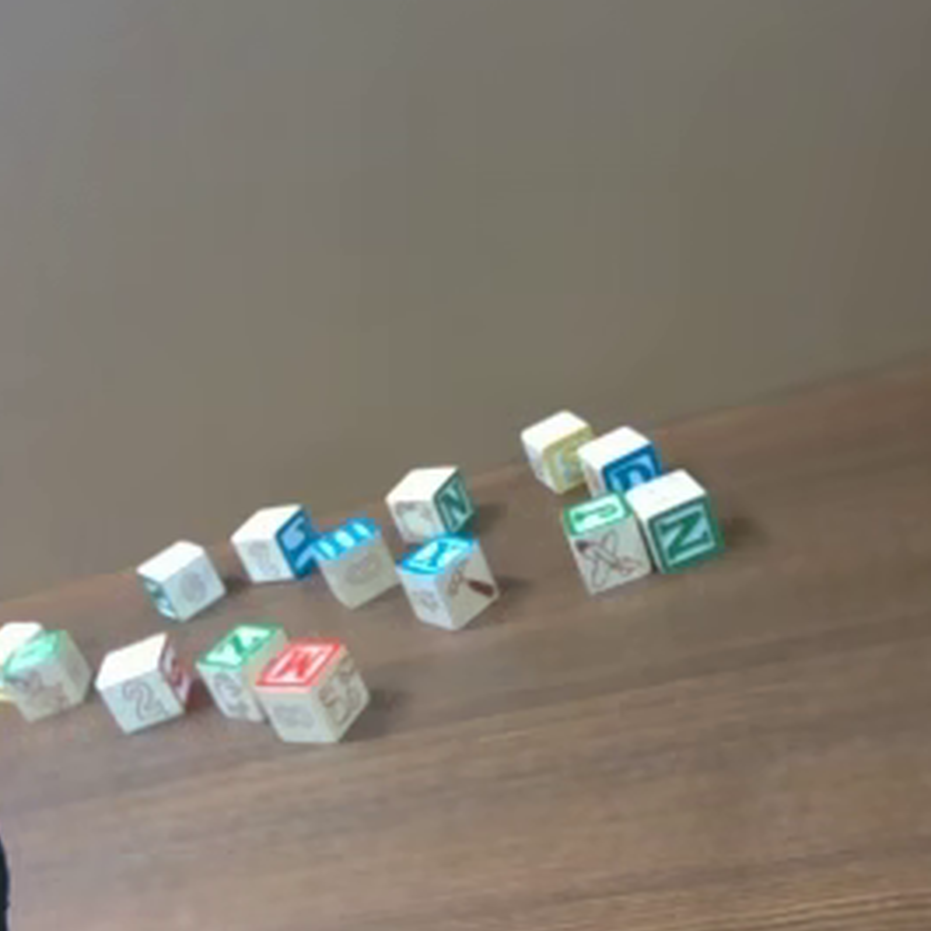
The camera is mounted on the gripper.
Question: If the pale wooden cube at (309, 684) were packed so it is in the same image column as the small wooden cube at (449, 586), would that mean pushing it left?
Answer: No.

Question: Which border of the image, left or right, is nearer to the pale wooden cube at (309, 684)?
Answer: Left.

